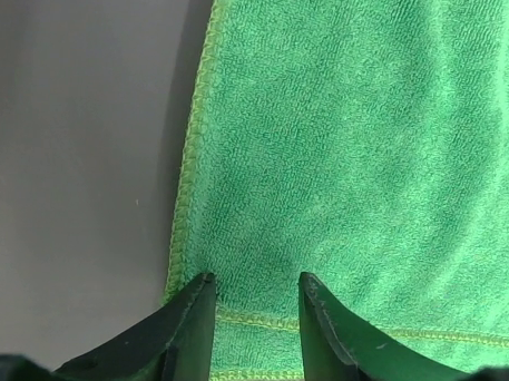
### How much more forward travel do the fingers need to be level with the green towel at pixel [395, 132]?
49 millimeters

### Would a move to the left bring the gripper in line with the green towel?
nope

